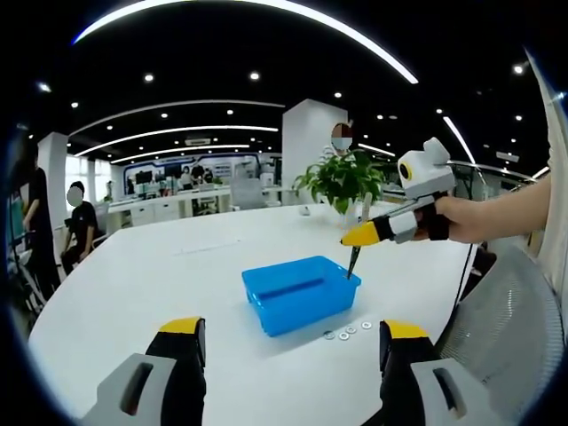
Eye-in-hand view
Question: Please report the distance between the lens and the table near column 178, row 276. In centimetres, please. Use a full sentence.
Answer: In this image, the depth of the table near column 178, row 276 is roughly 37.2cm.

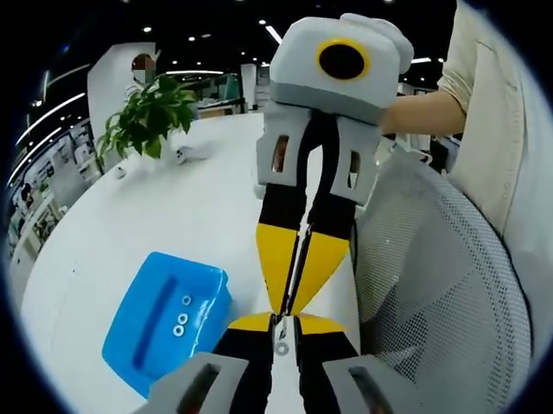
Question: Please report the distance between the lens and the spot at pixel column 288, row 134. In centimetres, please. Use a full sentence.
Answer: In this image, the depth of the spot at pixel column 288, row 134 is roughly 9.9cm.

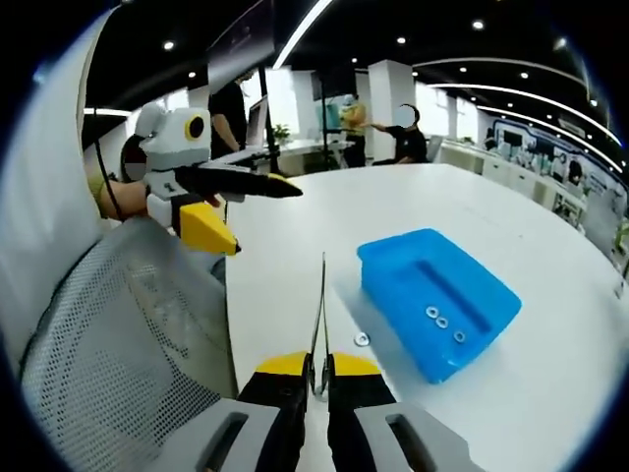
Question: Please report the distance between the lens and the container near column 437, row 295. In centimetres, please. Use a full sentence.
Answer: In this image, the depth of the container near column 437, row 295 is roughly 22.0cm.

